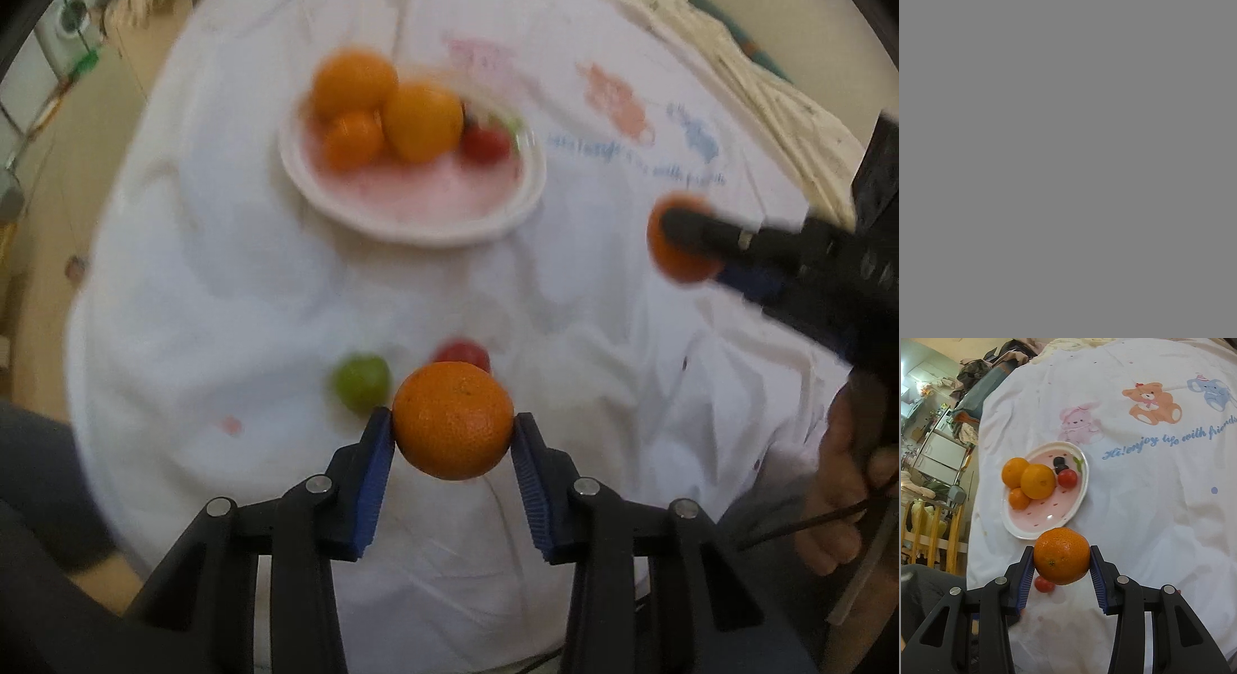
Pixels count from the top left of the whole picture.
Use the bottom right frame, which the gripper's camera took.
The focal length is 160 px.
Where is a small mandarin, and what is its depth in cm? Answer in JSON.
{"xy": [1018, 499], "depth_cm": 28.6}
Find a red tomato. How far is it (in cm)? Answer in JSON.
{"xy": [1067, 478], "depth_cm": 25.2}
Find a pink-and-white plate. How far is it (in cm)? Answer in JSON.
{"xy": [1042, 519], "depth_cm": 28.2}
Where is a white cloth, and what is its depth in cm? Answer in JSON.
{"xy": [1159, 498], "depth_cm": 17.9}
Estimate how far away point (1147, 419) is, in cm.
21.3
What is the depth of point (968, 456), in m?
2.110
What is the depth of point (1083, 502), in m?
0.242
